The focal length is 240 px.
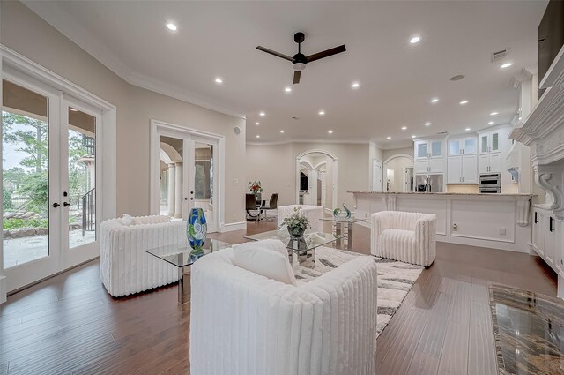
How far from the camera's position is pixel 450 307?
7.41 ft

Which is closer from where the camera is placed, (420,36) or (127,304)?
(127,304)

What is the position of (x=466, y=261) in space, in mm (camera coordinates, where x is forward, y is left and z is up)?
(3672, -2881, -1155)

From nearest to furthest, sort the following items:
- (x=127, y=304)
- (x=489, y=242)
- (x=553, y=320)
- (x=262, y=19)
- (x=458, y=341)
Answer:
(x=553, y=320)
(x=458, y=341)
(x=127, y=304)
(x=262, y=19)
(x=489, y=242)

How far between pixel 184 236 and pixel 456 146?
8966mm

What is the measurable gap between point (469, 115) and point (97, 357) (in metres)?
8.17

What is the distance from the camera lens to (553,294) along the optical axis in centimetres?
258

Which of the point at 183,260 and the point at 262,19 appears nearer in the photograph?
the point at 183,260

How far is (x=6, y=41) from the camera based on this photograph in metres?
2.26

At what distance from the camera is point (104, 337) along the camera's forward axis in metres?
1.79

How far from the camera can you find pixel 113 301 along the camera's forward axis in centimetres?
235

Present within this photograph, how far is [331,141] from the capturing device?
9.27m

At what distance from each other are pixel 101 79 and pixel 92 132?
81cm

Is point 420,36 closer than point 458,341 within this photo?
No

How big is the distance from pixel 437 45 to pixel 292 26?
2.00 meters

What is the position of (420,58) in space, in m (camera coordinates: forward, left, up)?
(3.52, -2.07, 1.92)

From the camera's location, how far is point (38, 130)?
2828 mm

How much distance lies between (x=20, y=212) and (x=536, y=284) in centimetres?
605

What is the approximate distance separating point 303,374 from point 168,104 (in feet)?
16.7

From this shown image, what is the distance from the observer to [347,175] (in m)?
9.23

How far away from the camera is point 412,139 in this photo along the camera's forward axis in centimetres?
895

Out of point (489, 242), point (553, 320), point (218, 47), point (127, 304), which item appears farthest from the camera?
point (489, 242)

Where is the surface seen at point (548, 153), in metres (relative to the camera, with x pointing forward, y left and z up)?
(2.52, -2.85, 0.36)
